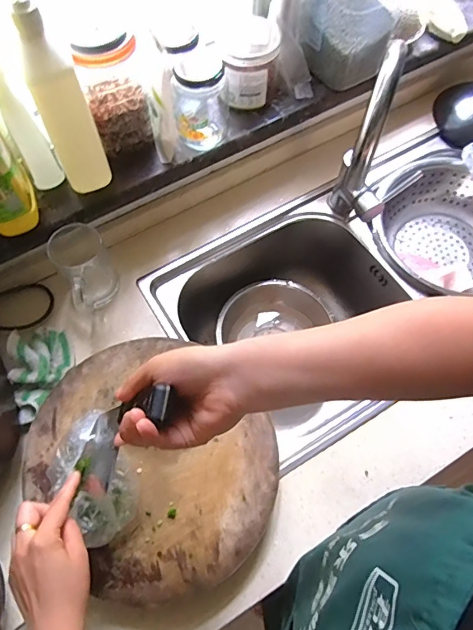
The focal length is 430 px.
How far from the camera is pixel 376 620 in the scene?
257mm

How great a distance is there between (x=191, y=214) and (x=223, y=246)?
0.113 metres

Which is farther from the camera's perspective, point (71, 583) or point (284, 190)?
point (284, 190)

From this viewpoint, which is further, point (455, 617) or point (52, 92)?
point (52, 92)

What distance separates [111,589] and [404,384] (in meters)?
0.427

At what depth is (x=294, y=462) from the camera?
0.610m

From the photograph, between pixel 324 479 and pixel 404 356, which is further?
pixel 324 479

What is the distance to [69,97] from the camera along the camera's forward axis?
1.741ft

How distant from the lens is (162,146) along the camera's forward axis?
68.7cm

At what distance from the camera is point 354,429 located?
2.055 feet

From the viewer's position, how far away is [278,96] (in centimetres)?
77.3

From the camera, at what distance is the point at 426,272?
0.825 meters

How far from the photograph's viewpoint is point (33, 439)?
0.572m

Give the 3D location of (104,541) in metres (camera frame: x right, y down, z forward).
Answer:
(-0.150, 0.258, 0.469)

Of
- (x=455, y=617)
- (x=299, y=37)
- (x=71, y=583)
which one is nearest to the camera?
(x=455, y=617)

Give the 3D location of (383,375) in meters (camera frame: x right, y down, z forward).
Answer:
(0.112, 0.047, 0.331)

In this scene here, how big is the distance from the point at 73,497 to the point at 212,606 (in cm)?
23.8

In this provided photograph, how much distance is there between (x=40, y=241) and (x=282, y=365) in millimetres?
489

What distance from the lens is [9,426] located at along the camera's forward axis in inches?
22.51

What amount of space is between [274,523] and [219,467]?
0.109 meters

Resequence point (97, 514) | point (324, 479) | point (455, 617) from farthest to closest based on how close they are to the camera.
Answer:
point (324, 479)
point (97, 514)
point (455, 617)

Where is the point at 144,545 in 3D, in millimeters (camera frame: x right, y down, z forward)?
(-114, 288, 516)

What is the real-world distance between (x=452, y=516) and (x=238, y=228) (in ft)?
1.971
